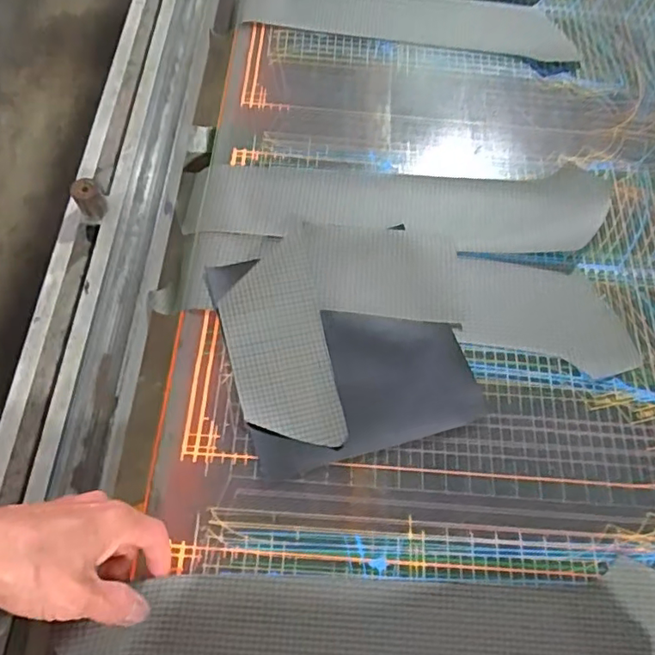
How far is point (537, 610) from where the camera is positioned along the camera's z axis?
1.324ft

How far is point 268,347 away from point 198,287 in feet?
0.295

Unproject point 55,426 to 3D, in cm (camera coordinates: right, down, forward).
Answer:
(-20.5, 7.5, 40.6)

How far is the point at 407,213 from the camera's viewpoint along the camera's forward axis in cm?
52.5

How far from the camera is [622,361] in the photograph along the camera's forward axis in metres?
0.483

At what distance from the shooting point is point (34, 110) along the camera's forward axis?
138.5cm

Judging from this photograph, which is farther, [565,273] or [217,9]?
[217,9]

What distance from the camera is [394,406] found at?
0.460 meters

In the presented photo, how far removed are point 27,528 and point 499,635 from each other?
0.329 metres

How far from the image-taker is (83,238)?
1.636ft

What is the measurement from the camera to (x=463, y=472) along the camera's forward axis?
1.448 feet

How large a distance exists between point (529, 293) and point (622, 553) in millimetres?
229

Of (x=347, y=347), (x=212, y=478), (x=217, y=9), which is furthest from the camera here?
(x=217, y=9)

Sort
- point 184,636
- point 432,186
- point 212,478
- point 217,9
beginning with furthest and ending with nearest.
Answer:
point 217,9 > point 432,186 > point 212,478 > point 184,636

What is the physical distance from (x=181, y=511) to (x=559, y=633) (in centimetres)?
29.6

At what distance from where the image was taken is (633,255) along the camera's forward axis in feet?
1.734

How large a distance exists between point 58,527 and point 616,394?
44.4cm

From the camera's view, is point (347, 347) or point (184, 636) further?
point (347, 347)

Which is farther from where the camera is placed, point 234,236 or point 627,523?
point 234,236

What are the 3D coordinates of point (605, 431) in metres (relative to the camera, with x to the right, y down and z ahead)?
(0.237, 0.089, 0.459)

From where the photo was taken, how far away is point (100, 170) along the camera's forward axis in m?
0.533

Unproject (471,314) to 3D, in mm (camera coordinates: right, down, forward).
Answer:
(132, -12, 494)

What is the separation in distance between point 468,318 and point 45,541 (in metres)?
0.367
